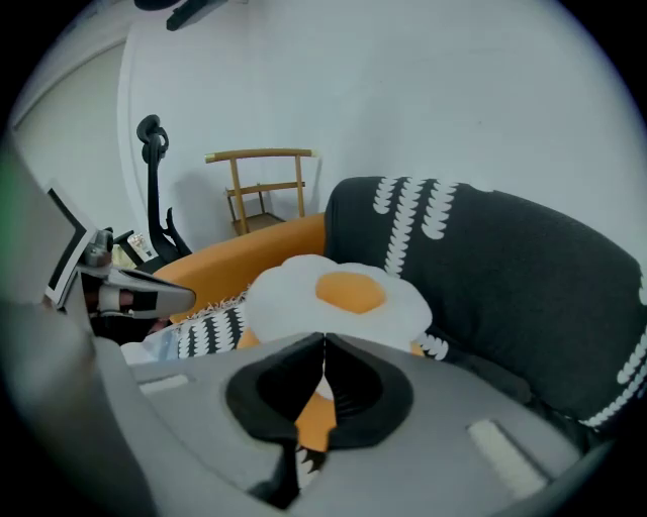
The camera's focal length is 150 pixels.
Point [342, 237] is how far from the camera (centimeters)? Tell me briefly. Around 45.8cm.
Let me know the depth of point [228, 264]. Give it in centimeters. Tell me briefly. Close to 36.1cm.
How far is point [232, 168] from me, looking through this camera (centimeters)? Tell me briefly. Estimated at 38.8cm.
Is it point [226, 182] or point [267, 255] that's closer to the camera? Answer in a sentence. I'd say point [267, 255].
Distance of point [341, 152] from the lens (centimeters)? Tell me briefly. About 44.7cm.
